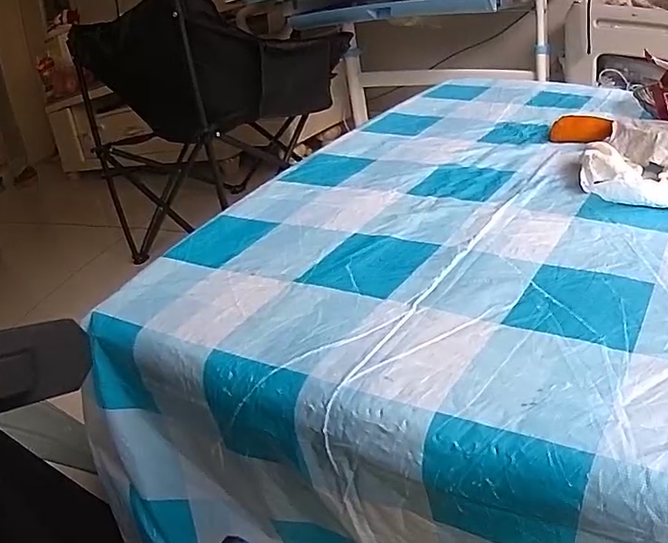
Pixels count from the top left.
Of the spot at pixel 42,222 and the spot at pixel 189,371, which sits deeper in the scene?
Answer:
spot at pixel 42,222
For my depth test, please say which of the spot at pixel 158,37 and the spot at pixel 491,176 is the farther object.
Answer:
spot at pixel 158,37
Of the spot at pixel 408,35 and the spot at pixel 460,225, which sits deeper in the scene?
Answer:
spot at pixel 408,35
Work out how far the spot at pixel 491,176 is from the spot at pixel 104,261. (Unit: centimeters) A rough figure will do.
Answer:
143
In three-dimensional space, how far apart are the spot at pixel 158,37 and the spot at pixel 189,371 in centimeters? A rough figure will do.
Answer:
98
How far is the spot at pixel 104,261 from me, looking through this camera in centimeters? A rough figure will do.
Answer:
155
